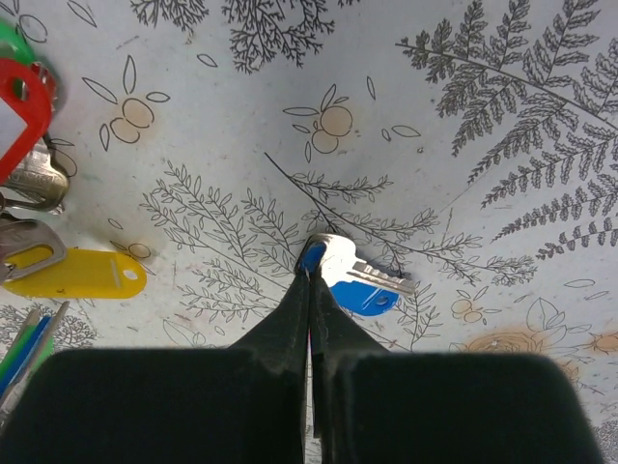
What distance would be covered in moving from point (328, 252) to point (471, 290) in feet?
0.222

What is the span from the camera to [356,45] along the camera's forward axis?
0.333ft

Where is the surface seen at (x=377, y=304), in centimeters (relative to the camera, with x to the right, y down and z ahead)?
(2.8, 2.9, 16.3)

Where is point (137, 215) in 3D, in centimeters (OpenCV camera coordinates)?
(-6.4, -0.8, 13.9)

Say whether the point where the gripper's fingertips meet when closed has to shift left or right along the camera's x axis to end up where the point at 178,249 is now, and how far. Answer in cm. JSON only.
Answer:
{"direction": "left", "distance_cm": 5.2}

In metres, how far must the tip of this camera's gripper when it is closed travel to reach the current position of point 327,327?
0.059

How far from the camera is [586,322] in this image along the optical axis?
0.177 meters

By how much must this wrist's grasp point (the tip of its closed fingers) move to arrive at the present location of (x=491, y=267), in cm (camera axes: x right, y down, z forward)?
(7.4, -0.6, 0.5)

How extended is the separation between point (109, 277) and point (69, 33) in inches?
3.03

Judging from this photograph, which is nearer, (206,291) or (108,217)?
(108,217)

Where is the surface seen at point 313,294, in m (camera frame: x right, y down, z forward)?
(0.000, 0.018, 0.119)

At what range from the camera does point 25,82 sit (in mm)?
99

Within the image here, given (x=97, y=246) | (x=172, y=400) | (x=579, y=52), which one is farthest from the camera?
(x=97, y=246)

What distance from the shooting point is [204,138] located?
4.69 inches

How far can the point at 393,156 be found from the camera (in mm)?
122

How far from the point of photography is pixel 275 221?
0.140 meters

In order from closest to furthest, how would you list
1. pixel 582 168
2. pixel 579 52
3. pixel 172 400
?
pixel 172 400, pixel 579 52, pixel 582 168

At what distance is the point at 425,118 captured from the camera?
4.50 inches

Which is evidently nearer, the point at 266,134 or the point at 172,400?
the point at 172,400

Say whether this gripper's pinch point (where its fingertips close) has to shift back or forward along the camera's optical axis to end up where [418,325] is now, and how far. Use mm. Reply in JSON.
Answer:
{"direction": "forward", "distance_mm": 29}

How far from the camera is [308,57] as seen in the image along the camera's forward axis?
10.3cm

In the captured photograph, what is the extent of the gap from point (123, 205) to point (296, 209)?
0.063 m

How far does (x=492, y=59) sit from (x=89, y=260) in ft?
0.473

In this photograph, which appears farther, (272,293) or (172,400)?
(272,293)

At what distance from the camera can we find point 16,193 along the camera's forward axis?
129 millimetres

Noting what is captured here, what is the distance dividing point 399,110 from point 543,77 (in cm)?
4.1

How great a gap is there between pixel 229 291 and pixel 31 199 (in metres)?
0.080
